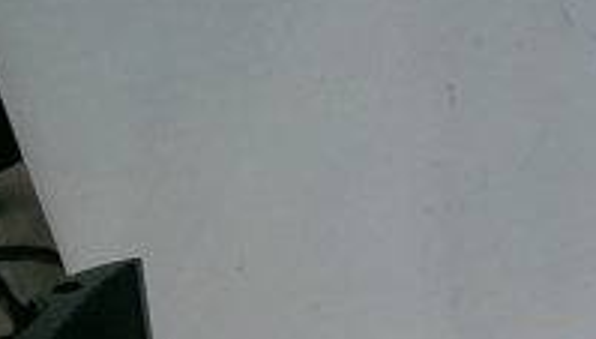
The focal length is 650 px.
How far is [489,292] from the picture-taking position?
403 mm

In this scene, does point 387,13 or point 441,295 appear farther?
point 441,295

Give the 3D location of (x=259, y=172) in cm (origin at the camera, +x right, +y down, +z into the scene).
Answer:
(-2.1, 0.2, 38.5)

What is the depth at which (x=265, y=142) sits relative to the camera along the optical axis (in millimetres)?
380

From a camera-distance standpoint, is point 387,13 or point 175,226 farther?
point 175,226

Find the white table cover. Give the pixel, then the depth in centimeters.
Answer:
[435, 127], 37.6 centimeters

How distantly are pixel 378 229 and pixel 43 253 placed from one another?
73.9 cm

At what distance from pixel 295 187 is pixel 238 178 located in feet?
0.109

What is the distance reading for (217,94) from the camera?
0.373 meters

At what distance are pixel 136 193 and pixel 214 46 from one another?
0.314 feet

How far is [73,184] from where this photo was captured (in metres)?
0.388

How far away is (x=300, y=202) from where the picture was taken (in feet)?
1.277

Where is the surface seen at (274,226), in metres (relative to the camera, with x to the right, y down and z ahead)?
(-0.013, 0.035, 0.394)

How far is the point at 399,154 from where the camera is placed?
0.380 meters

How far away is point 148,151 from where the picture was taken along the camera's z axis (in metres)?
0.382

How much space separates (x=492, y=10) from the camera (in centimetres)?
35.8

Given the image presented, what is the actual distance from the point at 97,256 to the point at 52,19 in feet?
0.439
